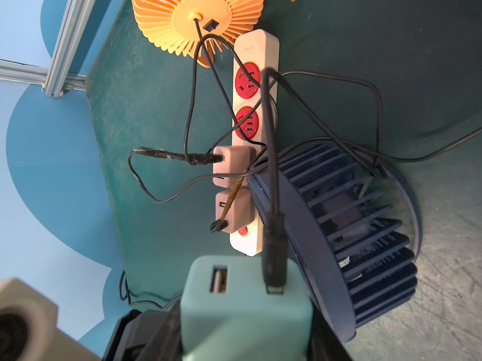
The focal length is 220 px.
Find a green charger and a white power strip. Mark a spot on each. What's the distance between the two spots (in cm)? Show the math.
Green charger: pixel (245, 326), depth ≈ 7.1 cm
White power strip: pixel (256, 44), depth ≈ 23.9 cm
Offset across the image ≈ 18.9 cm
Depth offset = 23.9 − 7.1 = 16.8 cm
Straight-line distance = √(offset across the image² + depth offset²) = √(18.9² + 16.8²) = 25.3 cm
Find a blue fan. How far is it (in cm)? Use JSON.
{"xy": [353, 255], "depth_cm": 14.0}
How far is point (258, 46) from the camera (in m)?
0.238
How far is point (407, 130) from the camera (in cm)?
18.5
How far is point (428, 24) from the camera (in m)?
0.169
